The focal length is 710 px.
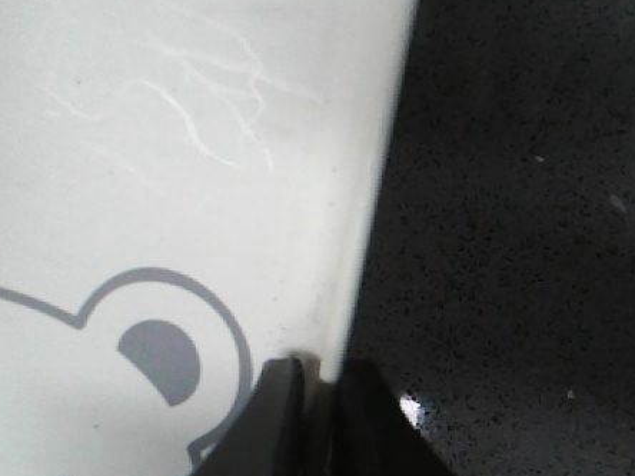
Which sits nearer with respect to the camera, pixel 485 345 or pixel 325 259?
pixel 325 259

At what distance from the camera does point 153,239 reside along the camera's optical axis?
0.425 feet

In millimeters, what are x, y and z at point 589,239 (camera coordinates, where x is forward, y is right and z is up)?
(242, 93, 0)

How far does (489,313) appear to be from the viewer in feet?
0.810

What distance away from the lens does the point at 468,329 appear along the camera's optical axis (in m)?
0.249

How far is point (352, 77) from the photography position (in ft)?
0.397

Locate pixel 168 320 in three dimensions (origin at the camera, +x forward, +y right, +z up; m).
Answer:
(0.130, -0.027, -0.015)

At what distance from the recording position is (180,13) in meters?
0.125

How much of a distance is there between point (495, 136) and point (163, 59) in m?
0.154

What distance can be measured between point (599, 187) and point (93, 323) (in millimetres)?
180

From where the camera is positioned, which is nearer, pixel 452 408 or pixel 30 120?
pixel 30 120

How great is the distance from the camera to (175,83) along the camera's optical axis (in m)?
0.127

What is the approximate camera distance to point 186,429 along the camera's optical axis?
0.429 ft

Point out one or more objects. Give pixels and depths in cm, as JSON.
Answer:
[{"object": "tray", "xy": [149, 59], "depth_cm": 12.7}]

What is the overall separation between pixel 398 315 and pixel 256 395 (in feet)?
0.513

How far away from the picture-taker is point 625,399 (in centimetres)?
23.6

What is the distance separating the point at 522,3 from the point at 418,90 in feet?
0.156

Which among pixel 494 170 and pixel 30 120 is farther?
pixel 494 170
